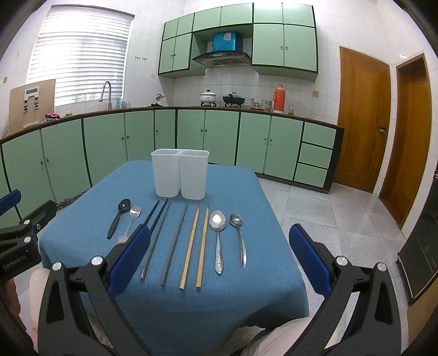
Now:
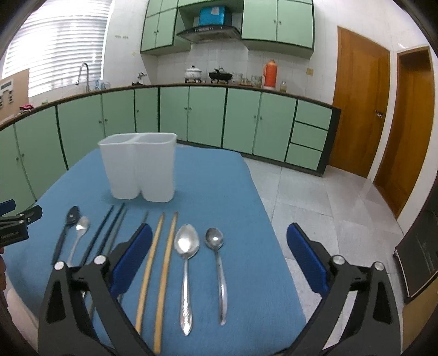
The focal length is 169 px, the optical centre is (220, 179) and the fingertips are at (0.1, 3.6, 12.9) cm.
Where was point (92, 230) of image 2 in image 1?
[143, 215]
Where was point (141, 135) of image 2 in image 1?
[184, 150]
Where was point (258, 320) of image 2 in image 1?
[267, 268]
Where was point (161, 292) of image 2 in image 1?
[202, 248]
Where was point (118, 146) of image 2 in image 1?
[167, 157]
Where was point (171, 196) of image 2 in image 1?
[203, 196]
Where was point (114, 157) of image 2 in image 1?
[162, 165]
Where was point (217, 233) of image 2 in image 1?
[237, 217]
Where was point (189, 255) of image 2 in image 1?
[219, 229]
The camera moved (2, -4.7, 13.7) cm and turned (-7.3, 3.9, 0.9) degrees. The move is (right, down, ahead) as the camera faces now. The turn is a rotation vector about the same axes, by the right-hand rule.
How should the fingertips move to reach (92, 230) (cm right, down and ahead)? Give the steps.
In image 1: (143, 215)
Lens distortion: too large to triangulate
Estimated depth ~ 22.0 cm
Right of the camera ~ -22.1 cm
Down from the camera ~ 8.9 cm
From the fingertips = (right, down, depth) - fingertips = (-22.1, 8.9, 22.0) - (0.1, 3.6, 12.9) = (-22.2, 5.3, 9.1) cm
Between the fingers? no
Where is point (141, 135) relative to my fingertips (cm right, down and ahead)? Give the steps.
In image 1: (184, 150)
Lens distortion: too large to triangulate
Estimated depth ~ 29.0 cm
Right of the camera ~ -15.0 cm
Down from the camera ~ -8.3 cm
From the fingertips = (right, down, depth) - fingertips = (-15.0, -8.3, 29.0) - (0.1, 3.6, 12.9) = (-15.1, -11.9, 16.1) cm
Between the fingers? no
